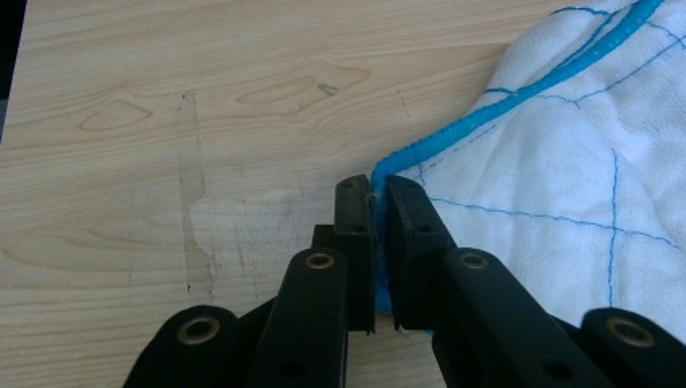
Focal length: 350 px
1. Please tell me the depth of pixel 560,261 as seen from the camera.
12.3 centimetres.
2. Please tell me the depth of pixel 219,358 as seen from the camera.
5.2 centimetres.
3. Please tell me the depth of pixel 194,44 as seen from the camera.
17.0 centimetres.
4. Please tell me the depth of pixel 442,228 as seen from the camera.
7.9 centimetres.
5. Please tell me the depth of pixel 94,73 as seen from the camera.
16.4 centimetres.
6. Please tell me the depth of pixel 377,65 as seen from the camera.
16.1 centimetres.
